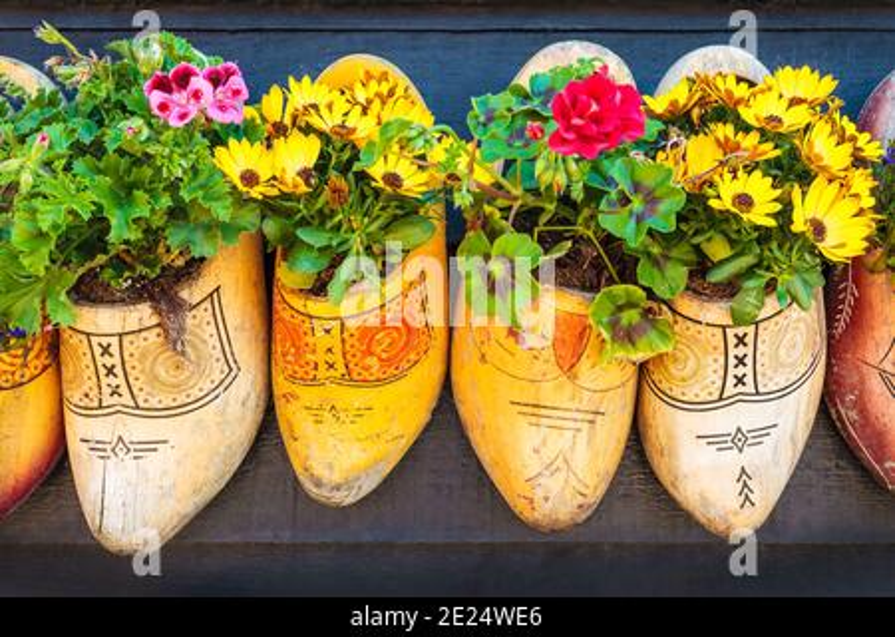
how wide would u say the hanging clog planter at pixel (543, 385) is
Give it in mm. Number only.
107
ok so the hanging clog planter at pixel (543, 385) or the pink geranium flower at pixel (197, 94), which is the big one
hanging clog planter
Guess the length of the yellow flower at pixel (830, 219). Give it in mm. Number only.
53
